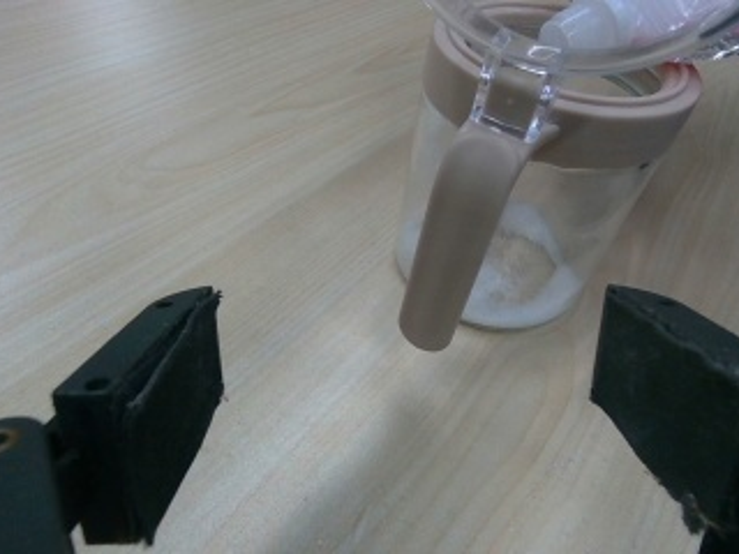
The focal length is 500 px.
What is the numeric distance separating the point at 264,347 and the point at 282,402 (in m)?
0.02

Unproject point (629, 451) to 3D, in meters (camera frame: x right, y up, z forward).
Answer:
(0.084, -0.056, 0.161)

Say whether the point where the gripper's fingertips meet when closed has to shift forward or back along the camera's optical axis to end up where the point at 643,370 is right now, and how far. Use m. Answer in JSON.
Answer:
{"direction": "back", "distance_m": 0.031}

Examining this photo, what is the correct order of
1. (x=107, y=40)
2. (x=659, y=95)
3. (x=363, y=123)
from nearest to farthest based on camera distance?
(x=659, y=95) → (x=363, y=123) → (x=107, y=40)

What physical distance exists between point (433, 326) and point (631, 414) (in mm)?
65

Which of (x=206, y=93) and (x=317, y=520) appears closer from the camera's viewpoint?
(x=317, y=520)

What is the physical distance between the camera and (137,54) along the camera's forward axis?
31.3cm

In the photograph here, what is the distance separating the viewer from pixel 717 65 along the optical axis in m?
0.39

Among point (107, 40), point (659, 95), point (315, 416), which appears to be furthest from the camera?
point (107, 40)

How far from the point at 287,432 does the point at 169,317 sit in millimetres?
81

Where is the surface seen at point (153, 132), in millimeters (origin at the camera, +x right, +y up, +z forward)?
(-110, 74, 253)

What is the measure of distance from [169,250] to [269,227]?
0.135ft

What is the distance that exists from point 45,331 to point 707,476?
18.4 cm

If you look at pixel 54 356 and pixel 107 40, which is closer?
pixel 54 356

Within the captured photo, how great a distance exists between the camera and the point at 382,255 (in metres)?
0.21

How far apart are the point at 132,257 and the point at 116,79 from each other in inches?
6.03

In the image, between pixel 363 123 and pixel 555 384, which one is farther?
pixel 363 123

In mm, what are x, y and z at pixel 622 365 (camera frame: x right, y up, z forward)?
(44, -15, 87)

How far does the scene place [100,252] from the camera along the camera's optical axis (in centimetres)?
19.3

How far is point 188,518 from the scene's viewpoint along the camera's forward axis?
133 mm

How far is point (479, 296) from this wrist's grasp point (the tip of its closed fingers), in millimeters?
71

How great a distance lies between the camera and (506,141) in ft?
0.38

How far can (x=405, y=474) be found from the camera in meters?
0.15

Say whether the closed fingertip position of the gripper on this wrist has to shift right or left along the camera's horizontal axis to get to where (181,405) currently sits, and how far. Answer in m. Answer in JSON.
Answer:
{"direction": "left", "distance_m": 0.041}

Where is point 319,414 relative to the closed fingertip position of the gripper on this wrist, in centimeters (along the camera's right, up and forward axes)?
(-2.6, -3.7, 4.6)

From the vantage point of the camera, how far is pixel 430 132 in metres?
0.15

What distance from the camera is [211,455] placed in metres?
0.15
